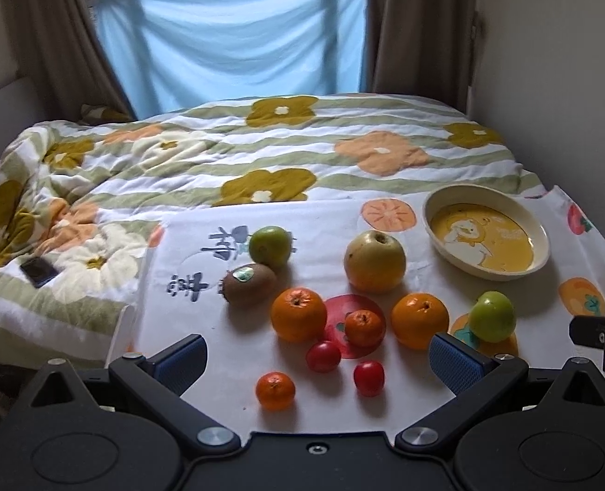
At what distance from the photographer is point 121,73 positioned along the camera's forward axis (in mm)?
1396

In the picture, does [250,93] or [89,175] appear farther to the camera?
[250,93]

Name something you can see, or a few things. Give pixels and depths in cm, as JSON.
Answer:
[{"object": "table", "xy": [213, 233], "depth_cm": 47.9}]

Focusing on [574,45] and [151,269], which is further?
[574,45]

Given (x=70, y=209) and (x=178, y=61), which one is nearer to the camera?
(x=70, y=209)

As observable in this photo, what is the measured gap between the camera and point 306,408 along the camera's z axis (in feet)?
0.961

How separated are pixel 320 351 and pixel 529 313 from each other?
263 mm

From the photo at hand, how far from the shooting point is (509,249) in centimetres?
42.4

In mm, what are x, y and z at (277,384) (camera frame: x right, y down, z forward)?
(-23, 120, 282)

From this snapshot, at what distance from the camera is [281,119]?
47.16 inches

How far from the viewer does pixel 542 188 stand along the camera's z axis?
2.591 feet

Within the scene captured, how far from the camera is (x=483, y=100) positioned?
1.303 meters

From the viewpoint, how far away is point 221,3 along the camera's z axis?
1265mm

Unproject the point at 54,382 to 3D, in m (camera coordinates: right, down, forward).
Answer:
(-0.072, 0.038, 0.075)

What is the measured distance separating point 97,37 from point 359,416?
1765 millimetres

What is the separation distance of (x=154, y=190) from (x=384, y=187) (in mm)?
636

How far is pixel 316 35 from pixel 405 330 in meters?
1.550

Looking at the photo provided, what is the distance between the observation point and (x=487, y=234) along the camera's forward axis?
45.1 cm
